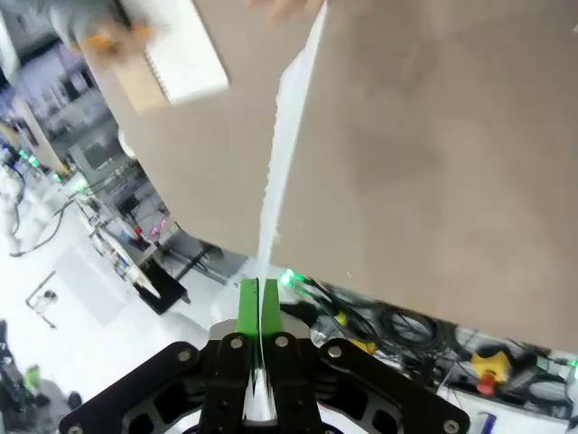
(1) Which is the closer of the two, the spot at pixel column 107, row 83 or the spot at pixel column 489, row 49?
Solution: the spot at pixel column 489, row 49
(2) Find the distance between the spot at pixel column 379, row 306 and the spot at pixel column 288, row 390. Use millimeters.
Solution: 698 millimetres
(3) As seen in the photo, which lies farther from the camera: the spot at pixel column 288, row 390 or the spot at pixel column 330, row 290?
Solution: the spot at pixel column 330, row 290
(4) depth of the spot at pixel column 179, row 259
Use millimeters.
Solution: 3206 millimetres
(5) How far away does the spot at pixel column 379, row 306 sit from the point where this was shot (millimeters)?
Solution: 731 millimetres
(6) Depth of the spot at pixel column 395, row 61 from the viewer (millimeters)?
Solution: 229 millimetres
